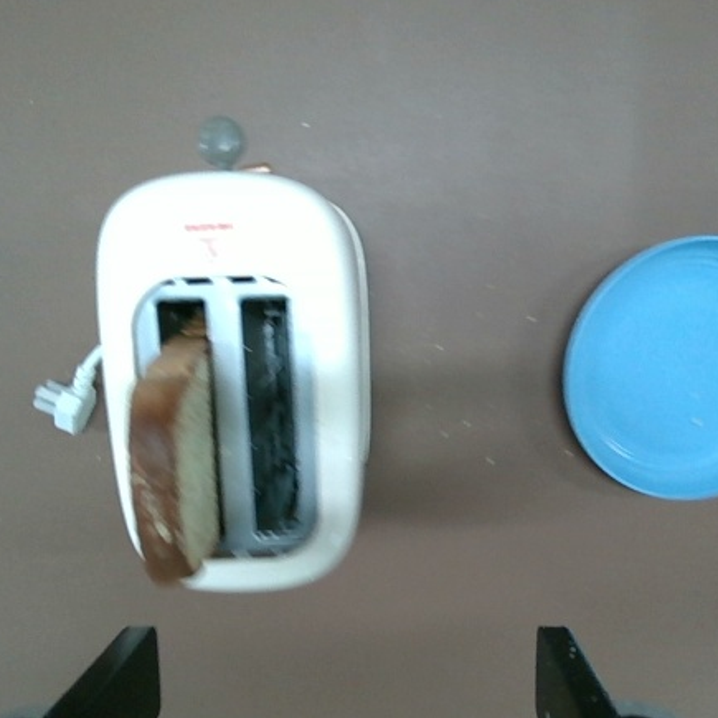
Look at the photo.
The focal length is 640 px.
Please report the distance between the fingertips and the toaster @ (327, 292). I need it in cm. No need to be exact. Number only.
19

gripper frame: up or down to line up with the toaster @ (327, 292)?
up

